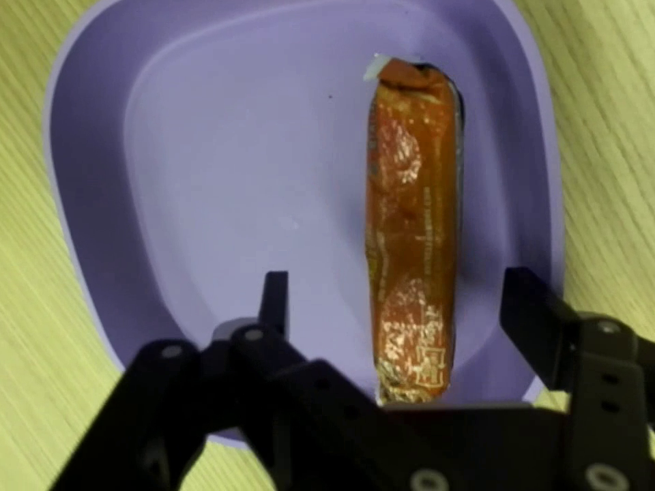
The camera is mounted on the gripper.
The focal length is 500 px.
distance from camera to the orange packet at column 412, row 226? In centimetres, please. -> Somewhere near 16.1 centimetres.
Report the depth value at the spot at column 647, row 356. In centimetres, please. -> Around 11.5 centimetres.
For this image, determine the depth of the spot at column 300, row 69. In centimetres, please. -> The depth is 18.0 centimetres.
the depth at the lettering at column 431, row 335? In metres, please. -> About 0.173 metres from the camera.
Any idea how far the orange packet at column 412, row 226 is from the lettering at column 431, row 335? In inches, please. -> The distance is about 1.6 inches.
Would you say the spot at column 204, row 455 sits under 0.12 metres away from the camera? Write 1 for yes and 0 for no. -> 0
